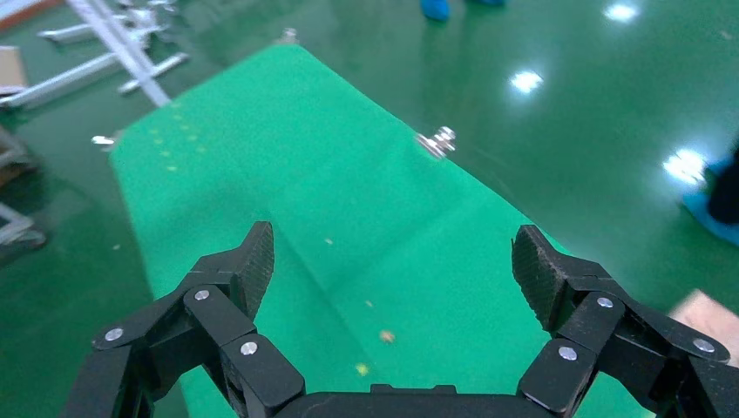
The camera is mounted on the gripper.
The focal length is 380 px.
Is it point [603, 60] or point [664, 129] that's farther from the camera?
a. point [664, 129]
b. point [603, 60]
-> b.
How far off is point [655, 120] from whoever took this picture?
a. 25 inches
b. 17 inches
-> a.
What's the additional depth of point [617, 25] compared with point [654, 126]?
a. 5 inches
b. 9 inches
-> a.
